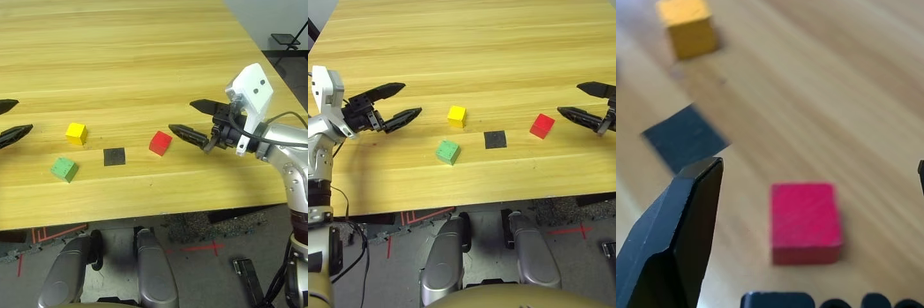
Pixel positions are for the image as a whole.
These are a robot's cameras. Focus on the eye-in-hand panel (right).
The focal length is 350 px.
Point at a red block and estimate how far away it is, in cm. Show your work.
Location: (806, 221)
Opposite edges: (806, 182), (806, 264)
Apparent size = 264 − 182 = 82 px
Real size ≈ 4.9 cm
Distance = focal length × real size / apparent size = 350 × 4.9 / 82 = 20.9 cm
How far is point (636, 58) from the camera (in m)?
0.32
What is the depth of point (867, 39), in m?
0.35
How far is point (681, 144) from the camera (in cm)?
26.7
